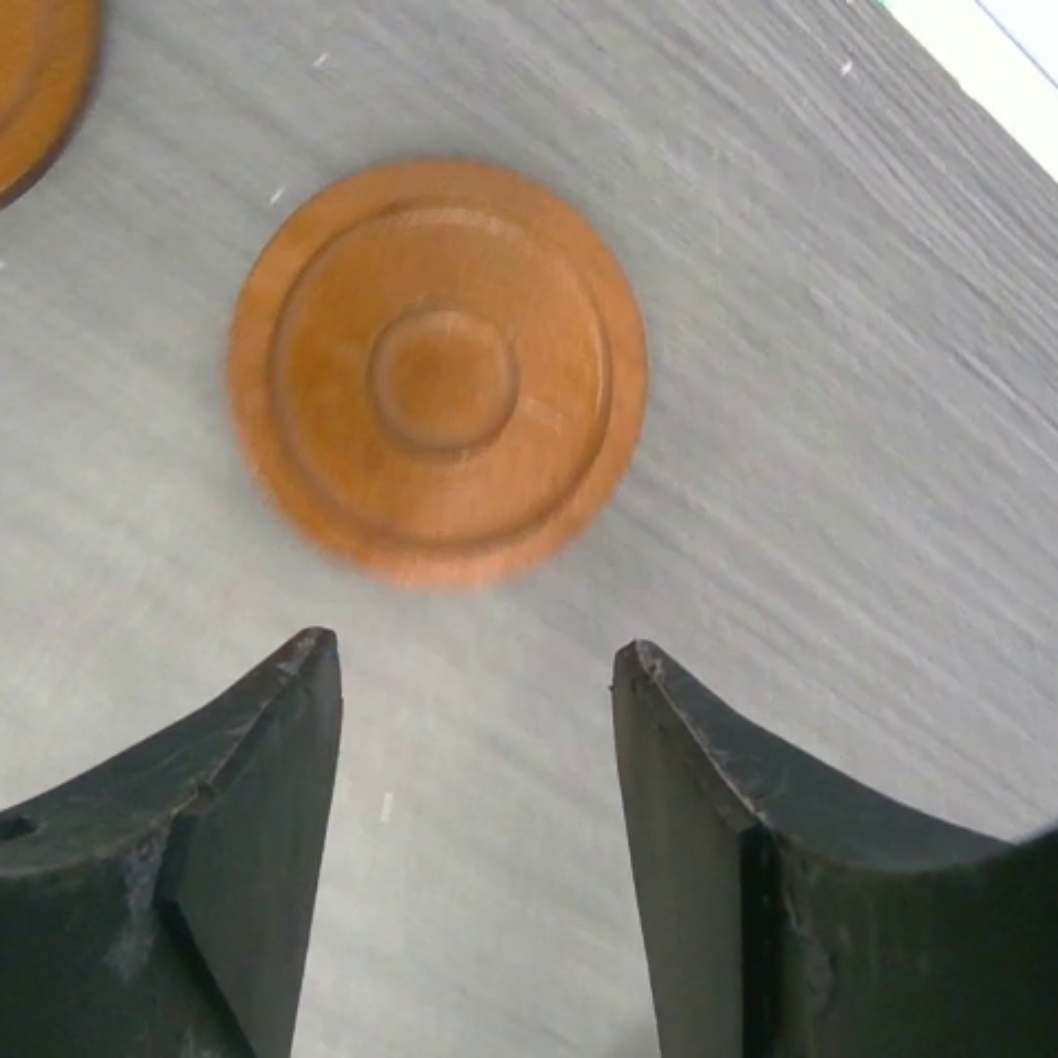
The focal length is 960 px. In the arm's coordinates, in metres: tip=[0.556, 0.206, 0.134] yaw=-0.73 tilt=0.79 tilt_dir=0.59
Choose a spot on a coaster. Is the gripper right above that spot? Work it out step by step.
Coaster: at (437, 373)
Where the gripper would land: (380, 565)
Gap right in the picture ~ 0.016 m
Gap up in the picture ~ 0.050 m
Picture right, in the arm's axes = (cos(yaw), sin(yaw)) = (cos(-0.73), sin(-0.73)) = (0.745, -0.667)
Picture up, in the arm's axes = (-sin(yaw), cos(yaw)) = (0.667, 0.745)
Move = gap right * picture right + gap up * picture up = 0.016 * (0.745, -0.667) + 0.050 * (0.667, 0.745) = (0.045, 0.027) m
Target = tip + move = (0.556, 0.206) + (0.045, 0.027) = (0.601, 0.233) m
Length of the move = sqrt(0.045**2 + 0.027**2) = 0.052 m
Lined up (within 0.02 m)? 0.052 >= 0.02, so no
